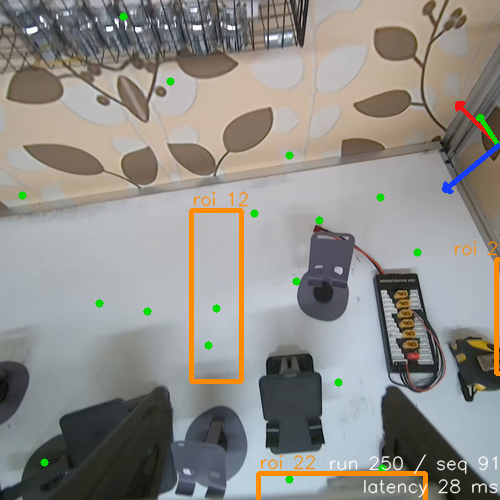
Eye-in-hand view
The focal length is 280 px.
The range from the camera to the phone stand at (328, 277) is 41cm.
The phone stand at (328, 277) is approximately 6cm in width.
